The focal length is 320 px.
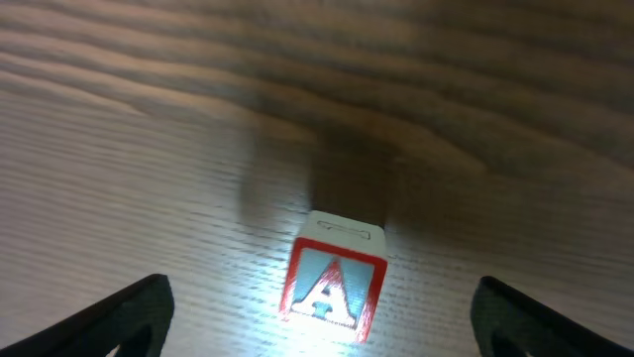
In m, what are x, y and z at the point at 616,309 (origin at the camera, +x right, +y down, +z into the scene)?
(0.110, 0.048, 0.118)

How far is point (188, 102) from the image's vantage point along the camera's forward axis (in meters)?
0.127

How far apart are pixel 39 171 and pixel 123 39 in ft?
0.237

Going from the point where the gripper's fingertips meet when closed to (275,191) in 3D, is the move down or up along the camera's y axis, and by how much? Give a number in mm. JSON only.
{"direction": "up", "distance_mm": 29}

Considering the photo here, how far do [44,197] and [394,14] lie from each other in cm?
16.8

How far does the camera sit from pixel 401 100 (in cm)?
11.6

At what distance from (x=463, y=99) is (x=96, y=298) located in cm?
18.1

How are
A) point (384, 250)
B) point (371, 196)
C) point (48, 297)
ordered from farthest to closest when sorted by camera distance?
point (48, 297), point (371, 196), point (384, 250)

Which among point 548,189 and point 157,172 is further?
point 157,172

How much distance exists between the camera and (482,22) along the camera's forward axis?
108mm

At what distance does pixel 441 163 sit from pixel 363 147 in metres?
0.029

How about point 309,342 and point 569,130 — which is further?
point 309,342

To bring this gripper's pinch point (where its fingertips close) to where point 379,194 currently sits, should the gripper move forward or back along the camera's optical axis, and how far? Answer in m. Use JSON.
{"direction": "forward", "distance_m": 0.027}

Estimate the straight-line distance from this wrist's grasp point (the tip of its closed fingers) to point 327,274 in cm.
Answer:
0.7

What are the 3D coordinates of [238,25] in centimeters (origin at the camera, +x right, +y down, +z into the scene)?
(-3.0, -5.8, 12.0)

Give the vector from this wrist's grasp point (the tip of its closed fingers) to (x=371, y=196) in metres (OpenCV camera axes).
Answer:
(0.021, -0.027, 0.028)

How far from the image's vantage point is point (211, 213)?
134 millimetres

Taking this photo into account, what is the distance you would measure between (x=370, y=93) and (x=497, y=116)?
45mm

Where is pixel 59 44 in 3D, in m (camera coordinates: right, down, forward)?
(-0.107, -0.056, 0.131)

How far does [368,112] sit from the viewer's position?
11.8 centimetres

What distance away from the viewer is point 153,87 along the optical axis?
128 mm

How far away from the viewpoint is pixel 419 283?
12.6 cm

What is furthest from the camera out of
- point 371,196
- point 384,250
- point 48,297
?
point 48,297

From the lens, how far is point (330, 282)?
98 mm

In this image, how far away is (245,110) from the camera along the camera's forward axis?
0.125 metres

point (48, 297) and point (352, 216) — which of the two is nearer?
point (352, 216)

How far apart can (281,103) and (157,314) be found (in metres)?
0.080
